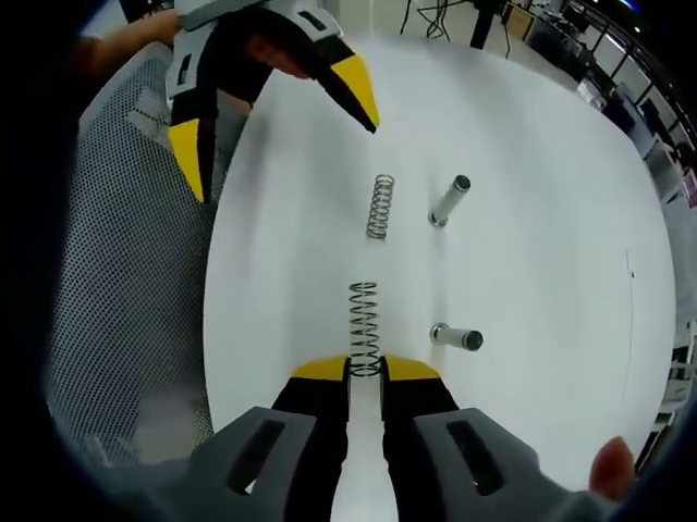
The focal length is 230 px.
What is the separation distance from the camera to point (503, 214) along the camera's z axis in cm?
18.6

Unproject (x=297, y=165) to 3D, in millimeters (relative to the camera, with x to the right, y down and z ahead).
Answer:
(-56, -87, 200)

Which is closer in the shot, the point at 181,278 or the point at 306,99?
the point at 181,278

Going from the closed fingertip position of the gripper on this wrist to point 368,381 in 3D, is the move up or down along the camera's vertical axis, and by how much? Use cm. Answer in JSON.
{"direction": "down", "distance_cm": 2.9}

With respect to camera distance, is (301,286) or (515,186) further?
(515,186)

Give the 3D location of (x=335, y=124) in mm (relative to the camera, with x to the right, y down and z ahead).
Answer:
(-23, -141, 214)

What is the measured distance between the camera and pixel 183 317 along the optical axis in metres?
0.171

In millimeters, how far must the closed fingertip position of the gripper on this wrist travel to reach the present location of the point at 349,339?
37

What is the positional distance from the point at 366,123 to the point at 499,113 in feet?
0.812

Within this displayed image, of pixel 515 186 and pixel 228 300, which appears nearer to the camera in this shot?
pixel 228 300

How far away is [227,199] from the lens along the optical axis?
194mm

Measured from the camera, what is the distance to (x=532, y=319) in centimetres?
16.0

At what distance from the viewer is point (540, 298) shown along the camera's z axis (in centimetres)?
16.5

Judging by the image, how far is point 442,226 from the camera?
0.183 m

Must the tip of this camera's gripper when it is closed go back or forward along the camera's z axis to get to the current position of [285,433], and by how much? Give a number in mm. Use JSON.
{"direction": "back", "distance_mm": 79}

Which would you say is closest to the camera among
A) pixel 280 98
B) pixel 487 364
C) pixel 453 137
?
pixel 487 364

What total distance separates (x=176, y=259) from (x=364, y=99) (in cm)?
21.0

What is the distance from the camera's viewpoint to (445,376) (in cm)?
15.2

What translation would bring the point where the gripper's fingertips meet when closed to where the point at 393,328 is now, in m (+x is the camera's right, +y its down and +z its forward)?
(0.022, -0.010, 0.037)

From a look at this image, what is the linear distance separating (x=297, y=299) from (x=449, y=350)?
4.82 inches

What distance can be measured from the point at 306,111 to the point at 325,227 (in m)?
0.152

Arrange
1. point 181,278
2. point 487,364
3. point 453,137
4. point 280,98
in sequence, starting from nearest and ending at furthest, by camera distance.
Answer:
point 487,364 → point 181,278 → point 453,137 → point 280,98

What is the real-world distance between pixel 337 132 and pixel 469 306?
20.5cm

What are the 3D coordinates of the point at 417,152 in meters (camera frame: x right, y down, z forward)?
(0.058, -0.102, 0.203)

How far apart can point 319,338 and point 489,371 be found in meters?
0.141

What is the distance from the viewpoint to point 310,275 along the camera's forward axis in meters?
0.174

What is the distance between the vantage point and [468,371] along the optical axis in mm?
152
